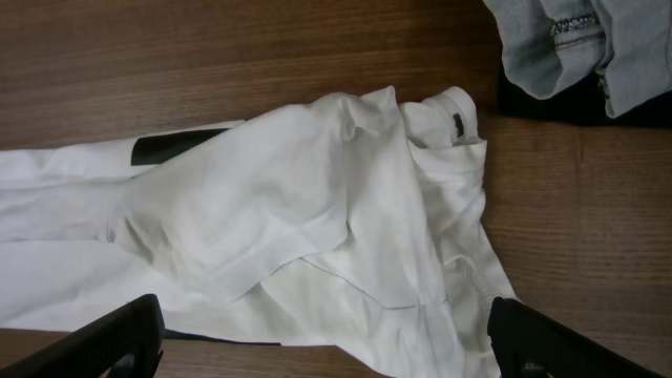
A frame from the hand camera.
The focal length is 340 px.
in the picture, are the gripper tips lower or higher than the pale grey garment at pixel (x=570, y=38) Lower.
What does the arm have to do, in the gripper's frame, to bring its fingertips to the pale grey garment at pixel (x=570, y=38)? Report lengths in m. 0.104 m right, 0.069 m up, 0.091 m forward.
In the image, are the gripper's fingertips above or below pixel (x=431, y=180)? Below.
